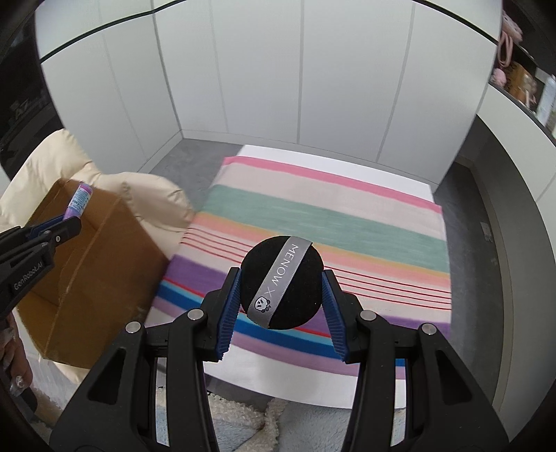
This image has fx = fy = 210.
Operator: Point to the round black powder puff.
Robot: 281,285
Operator: I'd like to know the distance between the surface at 448,187 and the surface at 314,206. Report lengths in centimetres.
Robot: 128.0 cm
Operator: What is the depth value of the surface at 227,89? Report lengths in centimetres.
Robot: 102.4 cm
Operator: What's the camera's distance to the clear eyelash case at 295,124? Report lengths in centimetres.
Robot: No clear eyelash case in this image
Operator: Which is nearer to the camera, would you say: the striped cloth at 313,216 or the surface at 241,163?
Robot: The striped cloth at 313,216
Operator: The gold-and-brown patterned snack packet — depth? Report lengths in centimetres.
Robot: Not in frame
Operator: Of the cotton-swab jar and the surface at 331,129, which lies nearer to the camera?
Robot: Cotton-swab jar not visible
